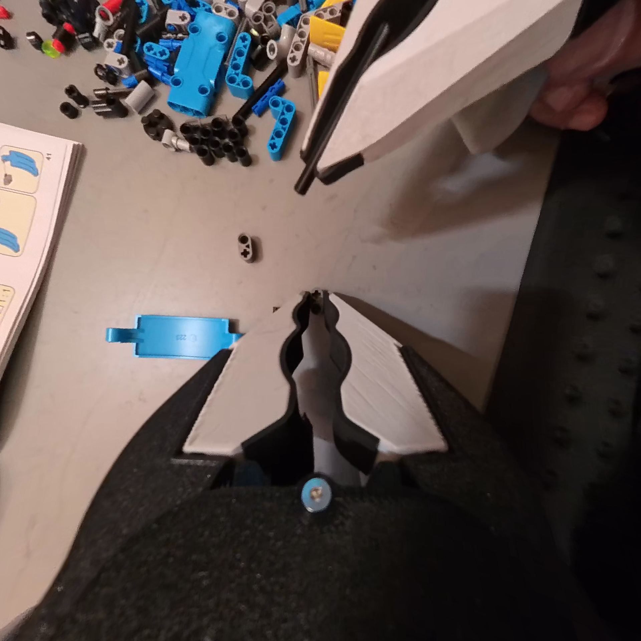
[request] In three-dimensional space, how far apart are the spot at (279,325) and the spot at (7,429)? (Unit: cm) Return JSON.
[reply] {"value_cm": 17.8}
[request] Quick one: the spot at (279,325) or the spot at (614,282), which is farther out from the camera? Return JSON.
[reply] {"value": "spot at (614,282)"}
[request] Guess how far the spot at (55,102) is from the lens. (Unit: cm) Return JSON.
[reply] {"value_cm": 15.9}
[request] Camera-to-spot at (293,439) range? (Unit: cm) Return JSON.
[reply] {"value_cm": 7.4}
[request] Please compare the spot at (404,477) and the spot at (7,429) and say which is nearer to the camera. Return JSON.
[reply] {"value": "spot at (404,477)"}
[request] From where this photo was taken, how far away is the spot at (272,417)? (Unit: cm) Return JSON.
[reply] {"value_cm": 7.0}
